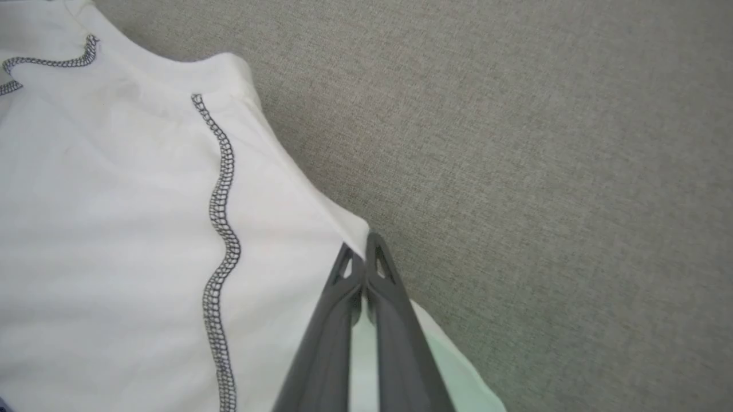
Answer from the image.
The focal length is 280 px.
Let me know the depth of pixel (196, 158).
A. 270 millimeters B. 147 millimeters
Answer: B
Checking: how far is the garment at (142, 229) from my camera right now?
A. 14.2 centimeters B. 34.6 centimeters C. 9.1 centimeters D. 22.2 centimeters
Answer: A
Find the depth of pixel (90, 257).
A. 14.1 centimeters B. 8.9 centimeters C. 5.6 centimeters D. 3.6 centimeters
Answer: A
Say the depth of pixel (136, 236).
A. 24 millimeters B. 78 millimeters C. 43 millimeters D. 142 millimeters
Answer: D
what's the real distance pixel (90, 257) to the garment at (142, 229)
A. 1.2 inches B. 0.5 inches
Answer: A
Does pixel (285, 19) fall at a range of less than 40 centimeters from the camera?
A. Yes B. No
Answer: A
